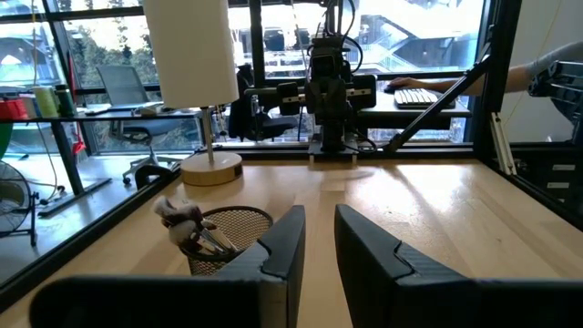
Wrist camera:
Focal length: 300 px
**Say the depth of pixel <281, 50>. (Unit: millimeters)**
2841 millimeters.

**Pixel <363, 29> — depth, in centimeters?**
307.8 centimeters.

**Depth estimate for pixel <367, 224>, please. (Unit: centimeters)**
8.5 centimeters.

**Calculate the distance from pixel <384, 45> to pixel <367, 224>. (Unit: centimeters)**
341.2 centimeters.

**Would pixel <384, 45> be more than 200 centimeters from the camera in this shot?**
Yes.

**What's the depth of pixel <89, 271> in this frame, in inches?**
15.2 inches.

